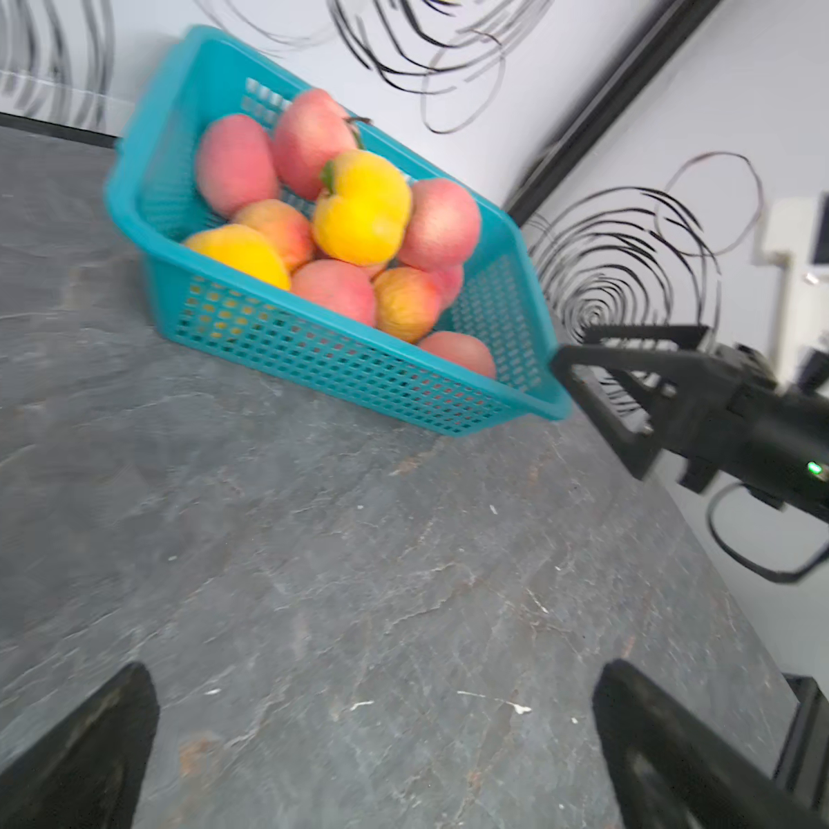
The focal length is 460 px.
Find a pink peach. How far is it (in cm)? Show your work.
Location: (233, 162)
Edges: (196, 173), (271, 157)
Span in the image = sqrt((271 - 196)**2 + (173 - 157)**2) = 77 px
Real span ~ 6.3 cm
Distance from the camera = focal length * real span / span in the image = 460 * 6.3 / 77 = 37.6 cm
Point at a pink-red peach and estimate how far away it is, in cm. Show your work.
Location: (329, 283)
Edges: (299, 269), (375, 302)
Span in the image = sqrt((375 - 299)**2 + (302 - 269)**2) = 83 px
Real span ~ 6.5 cm
Distance from the camera = focal length * real span / span in the image = 460 * 6.5 / 83 = 36.0 cm
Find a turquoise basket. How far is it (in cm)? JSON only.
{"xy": [219, 312], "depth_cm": 29.7}
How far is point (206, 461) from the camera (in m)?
0.310
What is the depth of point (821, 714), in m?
0.548
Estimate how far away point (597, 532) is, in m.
0.501
